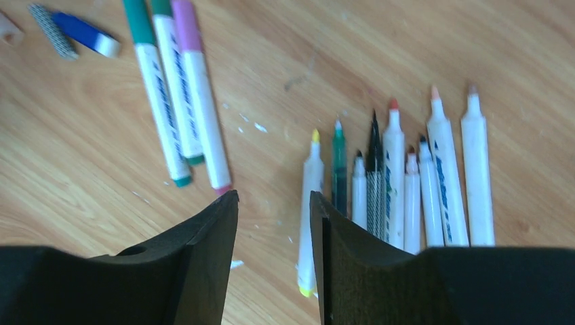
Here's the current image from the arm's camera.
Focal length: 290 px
[request] Nearer to camera: the surface at (315, 38), or the surface at (102, 231)?
[reply] The surface at (315, 38) sits closer.
[request] What's the straight distance from the surface at (225, 227) over to the surface at (35, 53)?
[reply] Roughly 7.8 inches in a straight line.
[request] What distance is the surface at (392, 242) from the camera at?
[reply] 7.1 inches or so.
[request] farther from camera: the surface at (35, 53) than the surface at (225, 227)? Write 1 for yes and 0 for no.
[reply] 1
